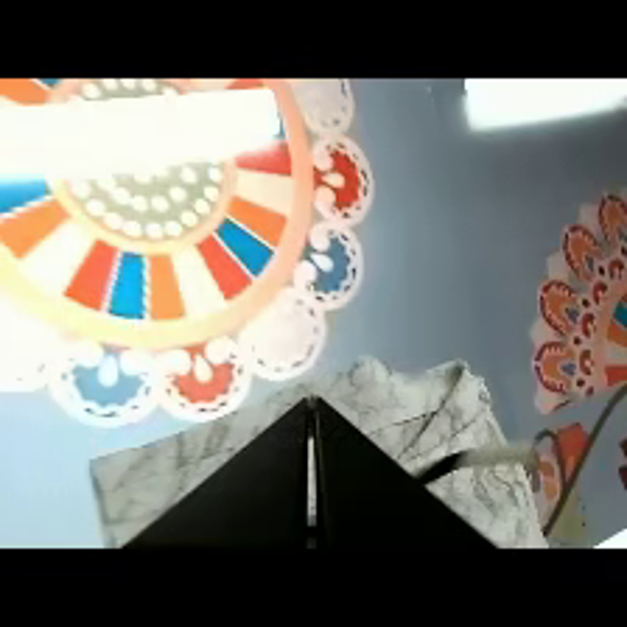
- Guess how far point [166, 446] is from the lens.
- 0.403 m.
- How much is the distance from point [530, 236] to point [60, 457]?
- 0.385 m.
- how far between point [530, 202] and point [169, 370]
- 0.319 m.
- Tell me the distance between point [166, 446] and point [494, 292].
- 0.276 m.
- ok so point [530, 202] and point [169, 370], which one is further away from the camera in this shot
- Point [530, 202].
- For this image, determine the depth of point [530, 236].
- 0.535 m.
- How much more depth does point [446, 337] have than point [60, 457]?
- 0.117 m.
